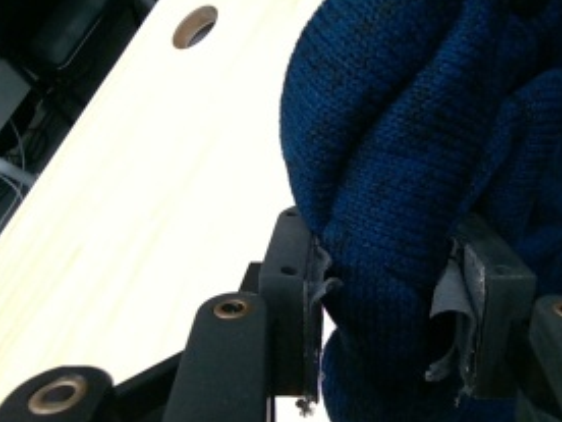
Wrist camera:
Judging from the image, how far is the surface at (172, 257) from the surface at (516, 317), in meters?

around 0.248 m

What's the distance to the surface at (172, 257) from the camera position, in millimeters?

around 294 mm

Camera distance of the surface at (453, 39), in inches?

around 3.0 in

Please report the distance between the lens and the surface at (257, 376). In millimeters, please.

around 58 mm

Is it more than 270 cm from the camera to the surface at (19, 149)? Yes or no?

no

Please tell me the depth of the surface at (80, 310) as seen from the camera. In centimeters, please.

around 31.7 cm

